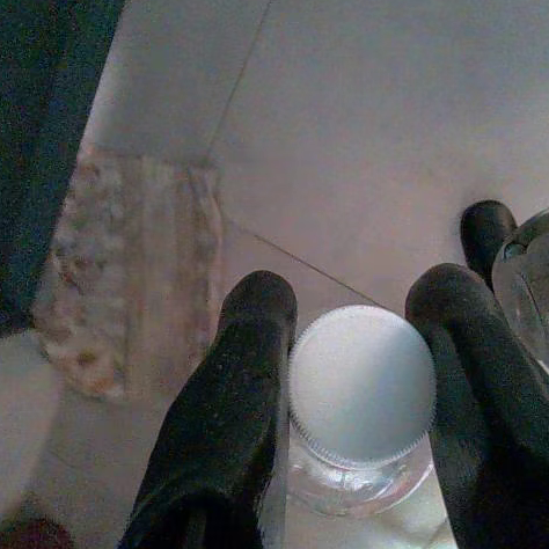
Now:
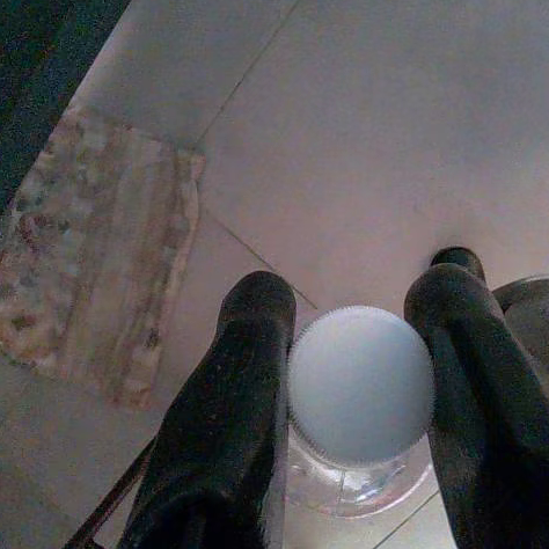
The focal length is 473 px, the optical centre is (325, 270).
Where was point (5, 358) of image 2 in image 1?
[78, 395]
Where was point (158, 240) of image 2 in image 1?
[190, 257]
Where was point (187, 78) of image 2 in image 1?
[182, 96]
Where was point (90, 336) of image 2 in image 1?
[149, 360]
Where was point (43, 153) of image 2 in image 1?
[68, 199]
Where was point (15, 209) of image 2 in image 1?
[55, 256]
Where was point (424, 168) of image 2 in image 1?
[431, 131]
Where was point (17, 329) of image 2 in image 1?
[82, 366]
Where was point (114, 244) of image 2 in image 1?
[151, 270]
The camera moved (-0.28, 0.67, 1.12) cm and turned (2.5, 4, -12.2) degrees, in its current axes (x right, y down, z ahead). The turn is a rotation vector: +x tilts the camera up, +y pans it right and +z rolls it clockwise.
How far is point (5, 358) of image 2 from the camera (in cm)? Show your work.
Same point in image 1: (78, 395)
Lens distortion: too large to triangulate
Depth by eye ~ 77.4 cm
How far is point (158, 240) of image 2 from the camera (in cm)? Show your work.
Same point in image 1: (190, 257)
Lens distortion: small
Corrected for the turn = (190, 257) rotated by (-2.5, -4, 12.2) degrees = (158, 245)
Shift in y = 245 - 240 = 5 px, too small to triangulate
Depth by eye ~ 66.1 cm
